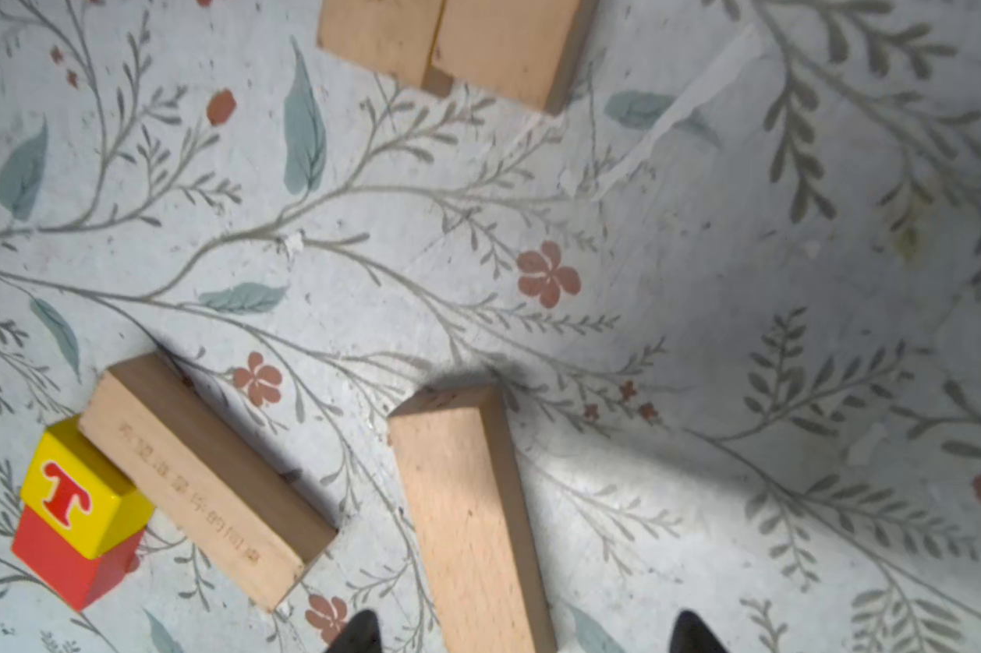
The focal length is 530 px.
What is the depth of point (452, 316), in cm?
12.9
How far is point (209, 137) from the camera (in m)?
0.13
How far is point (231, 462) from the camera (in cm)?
14.9
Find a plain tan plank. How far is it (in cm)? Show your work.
Location: (207, 480)
Edge pixels: (103, 376), (302, 574)
Size in the image = sqrt((302 - 103)^2 + (574 - 376)^2) = 281 px
Physical size: about 7.5 cm
Distance from the camera = focal length * physical size / size in the image = 530 * 7.5 / 281 = 14.1 cm
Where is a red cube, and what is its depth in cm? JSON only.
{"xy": [78, 577], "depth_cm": 16.6}
